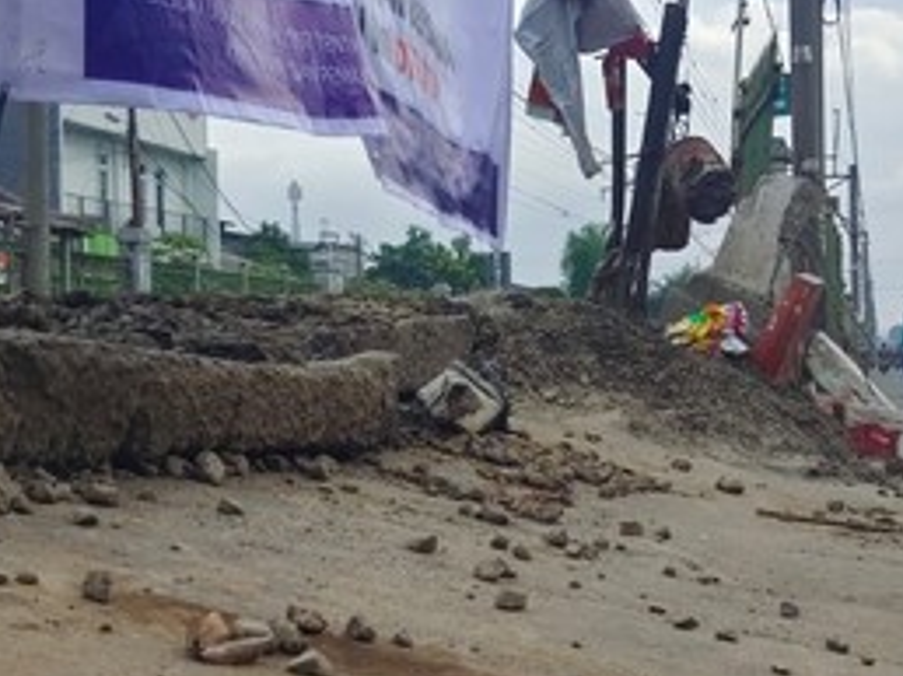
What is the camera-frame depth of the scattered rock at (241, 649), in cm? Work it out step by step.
Edges: (197, 656), (276, 646)
Real size across the line of sight: about 11.4 cm
Apparent size = sqrt((276 - 197)^2 + (656 - 646)^2) = 80 px
Focal length: about 1760 px
Depth = focal length * real size / apparent size = 1760 * 11.4 / 80 = 250.8 cm
